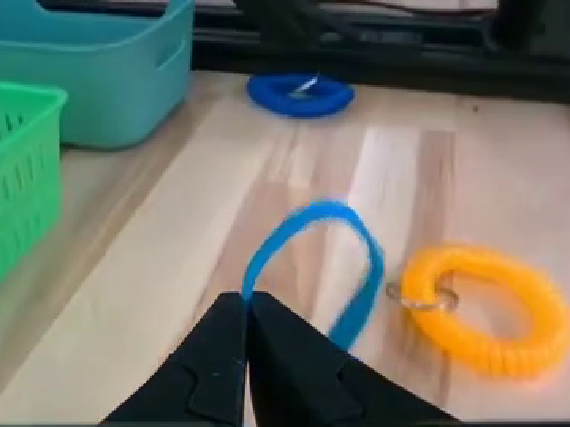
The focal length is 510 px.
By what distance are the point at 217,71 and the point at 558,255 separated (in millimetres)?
225

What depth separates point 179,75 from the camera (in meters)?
0.280

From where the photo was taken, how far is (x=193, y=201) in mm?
229

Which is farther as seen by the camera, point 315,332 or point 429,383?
point 429,383

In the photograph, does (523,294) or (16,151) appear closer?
(16,151)

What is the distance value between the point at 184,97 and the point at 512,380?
22.6 cm

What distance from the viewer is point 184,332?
0.561ft

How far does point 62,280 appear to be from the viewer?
186mm

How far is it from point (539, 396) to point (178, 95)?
0.720 feet

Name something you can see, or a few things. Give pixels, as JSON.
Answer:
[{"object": "thin blue band", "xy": [323, 211]}, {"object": "teal bin", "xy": [67, 48]}]

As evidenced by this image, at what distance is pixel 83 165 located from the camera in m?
0.249

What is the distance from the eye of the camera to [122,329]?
17.1cm

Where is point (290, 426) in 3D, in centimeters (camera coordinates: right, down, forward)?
(0.1, 3.1, 7.4)

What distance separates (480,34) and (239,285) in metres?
0.235

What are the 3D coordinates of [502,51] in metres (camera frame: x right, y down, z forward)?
(0.118, -0.089, 0.306)

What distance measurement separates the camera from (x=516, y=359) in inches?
6.44

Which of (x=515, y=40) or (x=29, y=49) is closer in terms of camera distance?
(x=29, y=49)

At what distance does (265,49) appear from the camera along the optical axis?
324mm
